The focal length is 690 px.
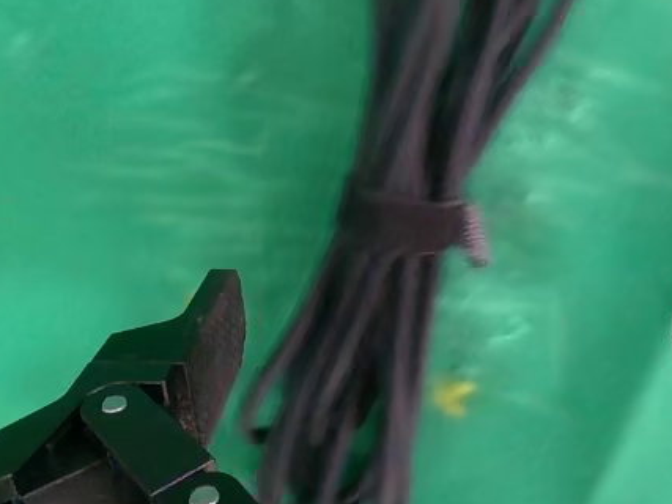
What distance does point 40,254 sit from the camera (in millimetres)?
179

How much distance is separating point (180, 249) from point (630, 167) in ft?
0.366

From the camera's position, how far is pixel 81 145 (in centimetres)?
17.0

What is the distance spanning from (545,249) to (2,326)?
13.9cm

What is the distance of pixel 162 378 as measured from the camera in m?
0.116

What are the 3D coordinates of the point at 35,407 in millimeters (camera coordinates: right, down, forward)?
(-78, 41, 190)

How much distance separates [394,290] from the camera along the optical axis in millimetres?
165

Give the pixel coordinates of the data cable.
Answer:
(416, 203)

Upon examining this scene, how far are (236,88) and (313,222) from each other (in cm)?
3.6

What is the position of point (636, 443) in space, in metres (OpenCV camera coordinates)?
(0.082, 0.052, 0.178)

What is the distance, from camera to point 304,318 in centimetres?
17.2

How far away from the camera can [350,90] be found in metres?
0.160

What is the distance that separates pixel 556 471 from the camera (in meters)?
0.182

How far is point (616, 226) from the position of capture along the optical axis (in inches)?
6.36

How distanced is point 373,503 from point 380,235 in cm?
7.5
